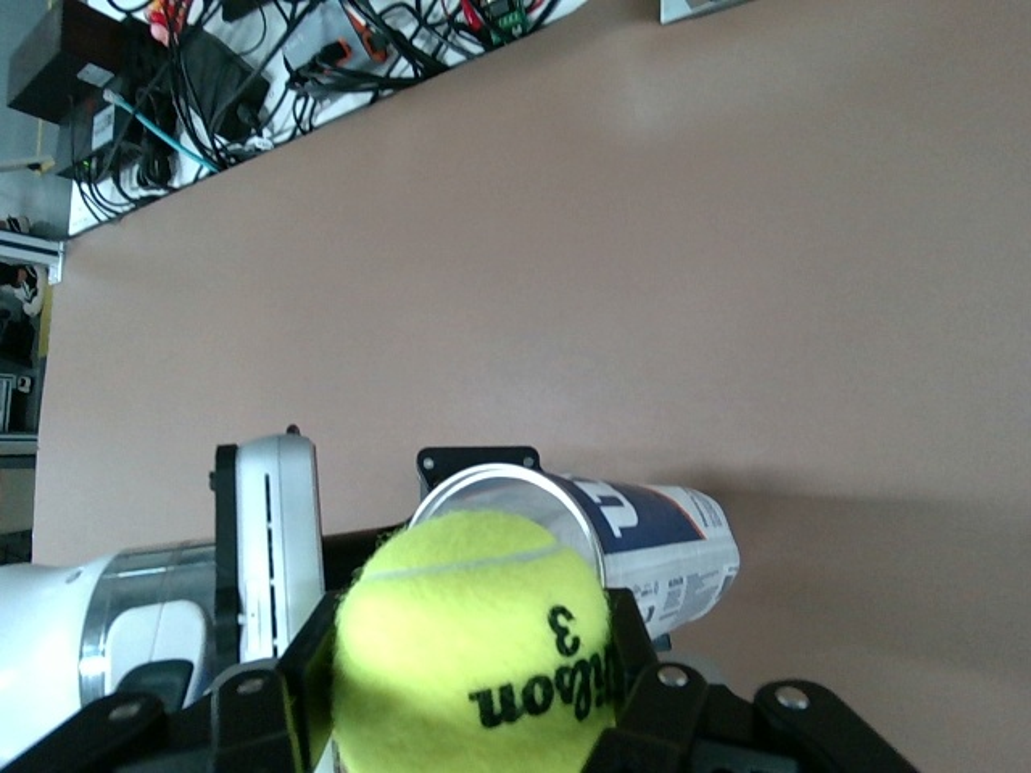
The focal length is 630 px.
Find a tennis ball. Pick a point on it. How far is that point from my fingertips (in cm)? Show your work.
Where the fingertips would meet: at (478, 616), depth ~ 16.4 cm
Tennis ball: at (474, 659), depth ~ 11.0 cm
Ahead = object depth - fingertip depth = 11.0 - 16.4 = -5.4 cm
Right of the fingertips ~ 0.3 cm
Down from the fingertips ~ -1.2 cm
Straight-line distance = sqrt(ahead**2 + right**2 + down**2) = sqrt((-5.4)**2 + 0.3**2 + (-1.2)**2) = 5.5 cm
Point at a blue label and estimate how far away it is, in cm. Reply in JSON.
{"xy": [632, 516], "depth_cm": 18.6}
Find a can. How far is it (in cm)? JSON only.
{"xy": [653, 540], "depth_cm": 18.9}
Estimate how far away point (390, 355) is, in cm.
53.8
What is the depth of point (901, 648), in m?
0.302
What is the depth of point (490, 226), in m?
0.485
